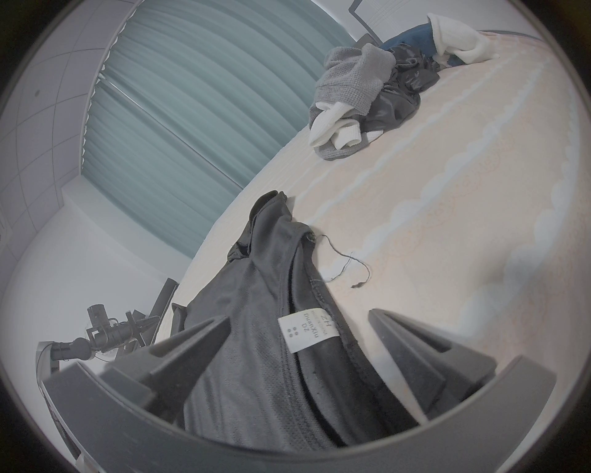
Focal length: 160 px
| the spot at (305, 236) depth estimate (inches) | 6 |
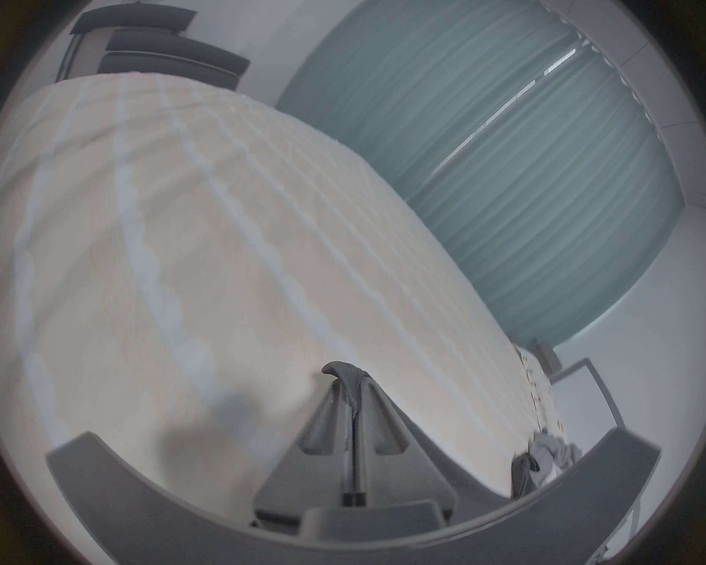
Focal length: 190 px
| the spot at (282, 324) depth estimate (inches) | 4 |
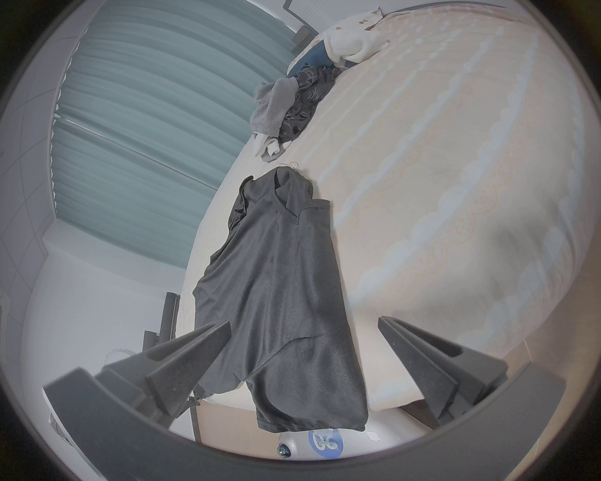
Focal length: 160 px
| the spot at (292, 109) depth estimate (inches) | 13 |
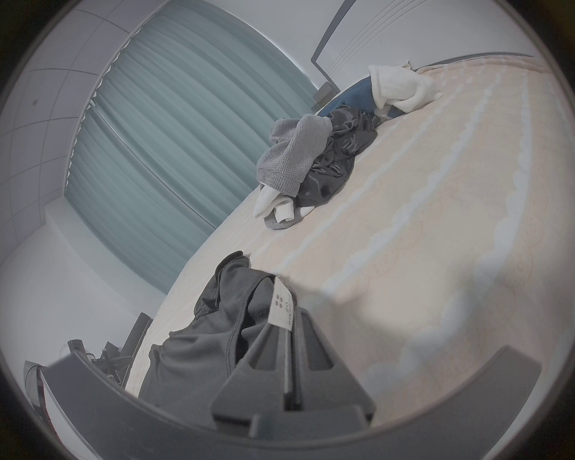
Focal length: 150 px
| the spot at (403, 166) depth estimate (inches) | 6 |
